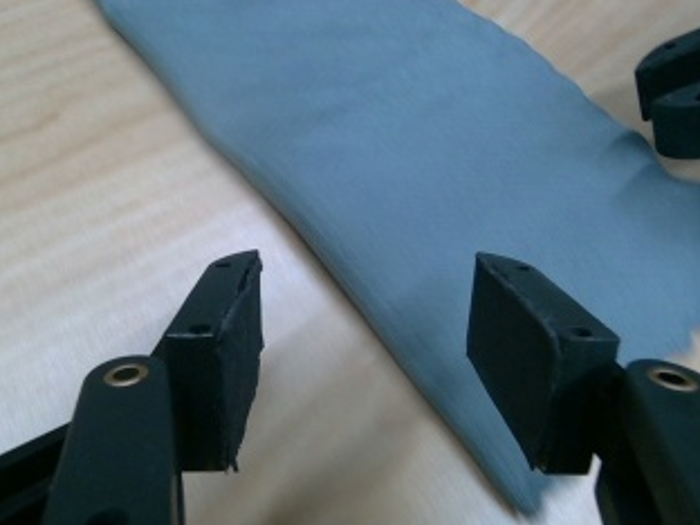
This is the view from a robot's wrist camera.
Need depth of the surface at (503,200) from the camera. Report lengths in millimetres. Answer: 152 millimetres.
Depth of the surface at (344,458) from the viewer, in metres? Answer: 0.108 metres.
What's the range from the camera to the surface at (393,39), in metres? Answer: 0.188 metres.
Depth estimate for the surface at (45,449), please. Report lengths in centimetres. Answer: 6.0 centimetres.
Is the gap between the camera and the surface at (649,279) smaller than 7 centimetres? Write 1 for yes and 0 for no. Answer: 0
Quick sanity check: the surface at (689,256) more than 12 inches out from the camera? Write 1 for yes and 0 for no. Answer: 0
